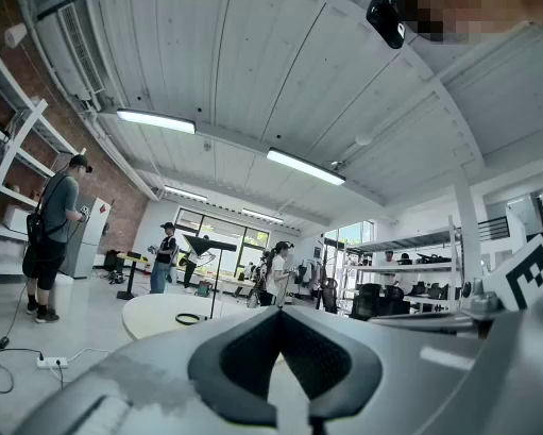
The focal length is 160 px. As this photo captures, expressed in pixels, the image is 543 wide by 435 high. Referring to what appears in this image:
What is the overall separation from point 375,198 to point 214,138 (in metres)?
2.67

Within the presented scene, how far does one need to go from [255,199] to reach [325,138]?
2239 mm

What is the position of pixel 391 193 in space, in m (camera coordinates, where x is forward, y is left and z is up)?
(2.364, -2.058, 0.434)

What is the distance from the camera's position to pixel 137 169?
3018 mm

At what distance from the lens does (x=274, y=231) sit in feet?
16.71

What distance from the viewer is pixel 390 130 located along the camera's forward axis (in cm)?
136.3

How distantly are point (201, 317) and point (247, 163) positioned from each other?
2.36 meters

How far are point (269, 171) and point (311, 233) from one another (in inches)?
104.59

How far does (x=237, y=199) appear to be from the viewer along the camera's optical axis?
3.58 m

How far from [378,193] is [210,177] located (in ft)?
10.72

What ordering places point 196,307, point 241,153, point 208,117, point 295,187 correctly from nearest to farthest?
1. point 196,307
2. point 208,117
3. point 241,153
4. point 295,187

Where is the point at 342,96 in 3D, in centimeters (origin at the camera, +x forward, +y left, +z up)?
(122.8, -66.0, 114.0)

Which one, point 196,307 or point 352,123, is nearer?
point 196,307

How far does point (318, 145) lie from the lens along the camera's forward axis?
1.90m

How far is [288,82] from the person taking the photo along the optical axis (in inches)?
48.48

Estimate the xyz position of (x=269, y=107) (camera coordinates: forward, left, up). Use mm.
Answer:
(1544, 24, 1183)

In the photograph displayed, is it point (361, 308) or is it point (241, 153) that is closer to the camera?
point (361, 308)

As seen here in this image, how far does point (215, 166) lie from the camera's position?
9.333 ft

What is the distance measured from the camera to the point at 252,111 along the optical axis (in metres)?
1.62

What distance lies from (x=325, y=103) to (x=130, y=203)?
473.7 cm

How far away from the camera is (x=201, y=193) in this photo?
4181 millimetres

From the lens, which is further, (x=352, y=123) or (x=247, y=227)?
(x=247, y=227)

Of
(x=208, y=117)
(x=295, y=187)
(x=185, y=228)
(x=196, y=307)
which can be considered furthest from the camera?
(x=185, y=228)
